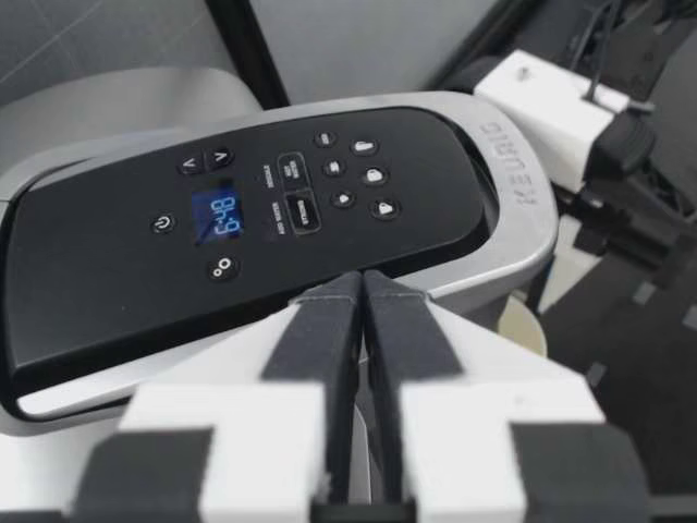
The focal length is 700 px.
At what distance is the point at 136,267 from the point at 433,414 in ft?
0.623

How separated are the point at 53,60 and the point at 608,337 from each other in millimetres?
397

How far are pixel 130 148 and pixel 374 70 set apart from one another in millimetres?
333

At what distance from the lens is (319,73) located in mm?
514

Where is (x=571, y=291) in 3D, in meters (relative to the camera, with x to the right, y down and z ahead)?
(0.152, 0.026, 0.527)

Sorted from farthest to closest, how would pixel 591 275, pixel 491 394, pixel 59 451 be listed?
1. pixel 591 275
2. pixel 59 451
3. pixel 491 394

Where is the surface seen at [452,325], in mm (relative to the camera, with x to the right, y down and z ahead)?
(11, 9, 91)

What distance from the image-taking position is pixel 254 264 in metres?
0.229

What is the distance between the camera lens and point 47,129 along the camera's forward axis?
0.949 ft

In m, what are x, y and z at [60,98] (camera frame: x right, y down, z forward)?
(-0.135, -0.069, 0.304)

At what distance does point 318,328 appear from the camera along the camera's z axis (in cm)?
9.0

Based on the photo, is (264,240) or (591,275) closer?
(264,240)

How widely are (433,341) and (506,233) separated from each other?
0.528 ft

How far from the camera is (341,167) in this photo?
0.818 feet

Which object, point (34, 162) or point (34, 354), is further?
point (34, 162)

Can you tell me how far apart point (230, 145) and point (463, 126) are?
0.291 feet

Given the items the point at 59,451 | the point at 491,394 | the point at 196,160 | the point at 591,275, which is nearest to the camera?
the point at 491,394

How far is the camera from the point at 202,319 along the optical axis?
221 mm

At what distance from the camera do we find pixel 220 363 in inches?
2.95

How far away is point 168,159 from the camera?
26.0 cm

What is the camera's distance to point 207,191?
0.248 metres

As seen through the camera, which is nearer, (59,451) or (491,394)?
(491,394)

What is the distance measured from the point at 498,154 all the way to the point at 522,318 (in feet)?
0.789
